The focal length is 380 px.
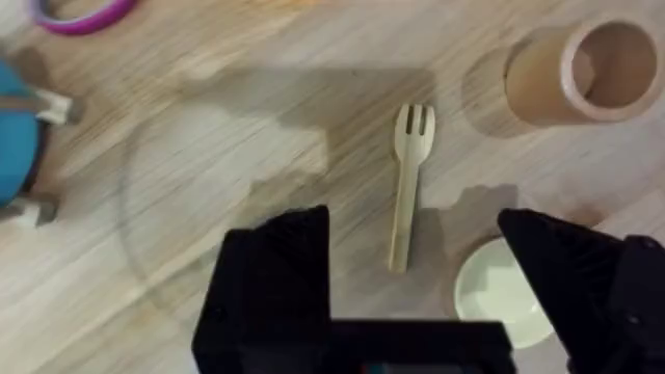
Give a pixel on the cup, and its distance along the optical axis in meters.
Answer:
(597, 68), 0.231 meters

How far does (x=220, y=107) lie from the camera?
24.5 centimetres

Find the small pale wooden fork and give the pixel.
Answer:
(408, 186)

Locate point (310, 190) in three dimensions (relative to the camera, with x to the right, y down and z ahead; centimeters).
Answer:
(-1.3, 0.0, 25.3)

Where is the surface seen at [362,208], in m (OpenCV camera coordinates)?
(0.022, 0.012, 0.256)

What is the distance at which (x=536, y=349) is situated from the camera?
0.27 metres

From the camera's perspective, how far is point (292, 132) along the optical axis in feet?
0.81

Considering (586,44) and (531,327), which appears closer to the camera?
(586,44)

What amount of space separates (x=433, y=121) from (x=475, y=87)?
3.5 cm

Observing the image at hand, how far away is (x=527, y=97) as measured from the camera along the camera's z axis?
227 millimetres

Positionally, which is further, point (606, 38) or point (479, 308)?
point (479, 308)

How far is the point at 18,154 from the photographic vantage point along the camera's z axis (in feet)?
0.75

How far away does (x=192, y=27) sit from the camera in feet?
0.79

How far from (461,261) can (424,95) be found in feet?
0.38

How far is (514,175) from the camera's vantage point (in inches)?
10.07

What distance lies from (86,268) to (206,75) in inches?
6.02

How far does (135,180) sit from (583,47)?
29.2 centimetres

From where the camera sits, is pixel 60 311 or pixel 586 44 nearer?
pixel 586 44

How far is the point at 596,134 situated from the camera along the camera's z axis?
254mm
